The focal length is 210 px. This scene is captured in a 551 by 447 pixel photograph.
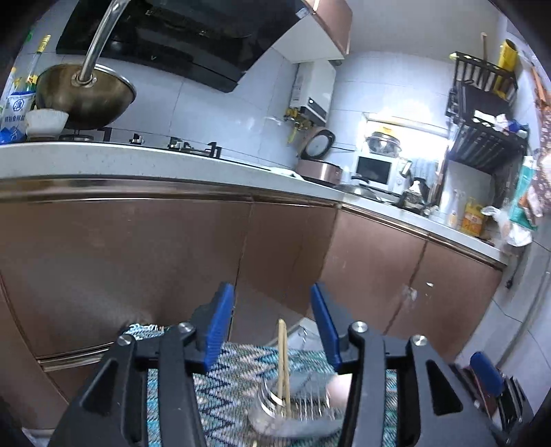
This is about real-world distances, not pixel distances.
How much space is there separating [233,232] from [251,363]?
0.969 ft

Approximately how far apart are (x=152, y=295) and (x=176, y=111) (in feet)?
2.609

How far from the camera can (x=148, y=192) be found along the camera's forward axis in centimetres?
30.2

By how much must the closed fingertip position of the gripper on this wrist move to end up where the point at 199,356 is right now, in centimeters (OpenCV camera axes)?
(-2.8, 1.3, -6.3)

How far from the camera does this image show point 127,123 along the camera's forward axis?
616mm

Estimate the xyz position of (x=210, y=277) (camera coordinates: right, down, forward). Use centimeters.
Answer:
(-14.8, 11.0, 48.4)

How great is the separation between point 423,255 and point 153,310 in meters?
0.989

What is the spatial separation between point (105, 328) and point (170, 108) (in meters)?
0.865

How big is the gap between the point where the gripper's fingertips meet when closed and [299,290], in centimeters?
84.4

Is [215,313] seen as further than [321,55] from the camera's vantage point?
No

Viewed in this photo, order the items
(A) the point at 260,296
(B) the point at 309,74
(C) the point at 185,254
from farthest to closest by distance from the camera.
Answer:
(B) the point at 309,74 → (A) the point at 260,296 → (C) the point at 185,254

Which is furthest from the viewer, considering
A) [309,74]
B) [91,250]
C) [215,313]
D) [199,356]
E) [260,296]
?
[309,74]

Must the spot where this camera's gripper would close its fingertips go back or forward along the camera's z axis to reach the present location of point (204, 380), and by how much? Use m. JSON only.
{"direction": "forward", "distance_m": 0.146}

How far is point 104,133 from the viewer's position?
0.399m

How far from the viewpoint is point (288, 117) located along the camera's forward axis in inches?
51.12

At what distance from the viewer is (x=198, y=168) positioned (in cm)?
35.5

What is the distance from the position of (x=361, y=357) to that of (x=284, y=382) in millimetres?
205

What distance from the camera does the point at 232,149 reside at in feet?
3.561

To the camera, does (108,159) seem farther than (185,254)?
No

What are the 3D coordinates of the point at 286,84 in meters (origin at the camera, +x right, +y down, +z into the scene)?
(0.092, -1.007, 1.186)

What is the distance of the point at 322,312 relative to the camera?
0.098m

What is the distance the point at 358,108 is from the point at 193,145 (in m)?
1.304

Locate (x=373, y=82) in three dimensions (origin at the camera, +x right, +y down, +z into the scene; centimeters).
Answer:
(82.3, -122.3, 126.3)

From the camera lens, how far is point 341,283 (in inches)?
39.40

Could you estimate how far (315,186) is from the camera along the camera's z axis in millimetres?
714

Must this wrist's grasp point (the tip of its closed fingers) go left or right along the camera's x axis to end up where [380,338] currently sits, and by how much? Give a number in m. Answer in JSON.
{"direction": "right", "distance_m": 0.044}

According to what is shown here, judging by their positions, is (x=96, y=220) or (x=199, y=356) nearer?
(x=199, y=356)
